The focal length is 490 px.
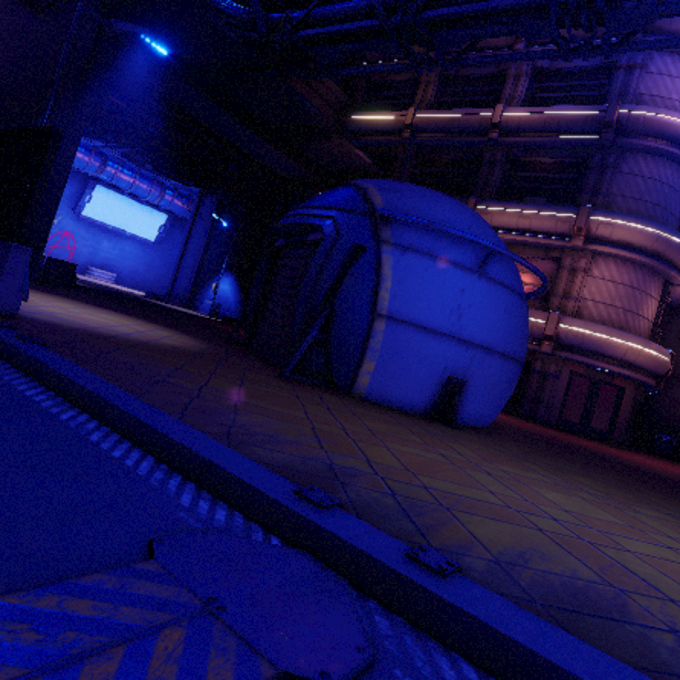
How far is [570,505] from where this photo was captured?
5493 mm

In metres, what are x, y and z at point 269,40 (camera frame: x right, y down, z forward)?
(-2.54, -10.98, 17.49)

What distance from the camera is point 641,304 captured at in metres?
20.4

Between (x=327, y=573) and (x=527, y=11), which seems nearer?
(x=327, y=573)

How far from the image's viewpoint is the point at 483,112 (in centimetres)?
2331

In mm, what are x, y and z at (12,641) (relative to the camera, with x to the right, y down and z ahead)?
(-957, 879, 1508)

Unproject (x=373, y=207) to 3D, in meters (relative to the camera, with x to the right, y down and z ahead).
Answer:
(0.74, -2.89, 10.43)

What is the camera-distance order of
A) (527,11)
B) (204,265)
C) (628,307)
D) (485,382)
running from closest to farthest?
1. (485,382)
2. (527,11)
3. (628,307)
4. (204,265)

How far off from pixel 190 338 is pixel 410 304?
18.6 feet

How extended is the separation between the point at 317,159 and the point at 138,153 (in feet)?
29.8

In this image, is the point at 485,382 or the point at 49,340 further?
the point at 485,382

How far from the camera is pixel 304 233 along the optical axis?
11.8m

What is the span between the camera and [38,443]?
311cm

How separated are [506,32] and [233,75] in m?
11.4

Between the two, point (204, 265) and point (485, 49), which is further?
point (204, 265)

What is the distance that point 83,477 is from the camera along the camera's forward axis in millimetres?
2815

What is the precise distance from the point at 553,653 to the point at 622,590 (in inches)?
59.2

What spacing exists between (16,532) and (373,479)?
8.63ft

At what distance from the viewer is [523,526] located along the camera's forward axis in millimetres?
4042

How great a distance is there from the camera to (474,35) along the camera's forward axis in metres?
14.2

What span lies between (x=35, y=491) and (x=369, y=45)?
17.6 meters

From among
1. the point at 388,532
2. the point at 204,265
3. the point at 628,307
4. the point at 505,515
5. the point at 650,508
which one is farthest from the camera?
the point at 204,265

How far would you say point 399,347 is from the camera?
31.5ft
